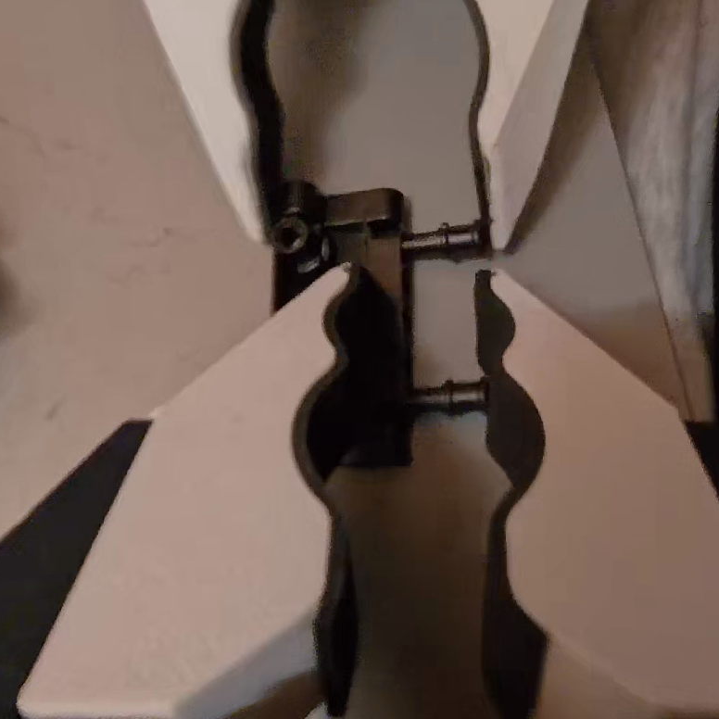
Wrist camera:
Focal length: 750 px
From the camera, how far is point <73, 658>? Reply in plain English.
Close to 0.070 meters.
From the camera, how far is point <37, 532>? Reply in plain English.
Close to 0.083 meters.
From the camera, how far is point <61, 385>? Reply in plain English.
Close to 0.157 meters.
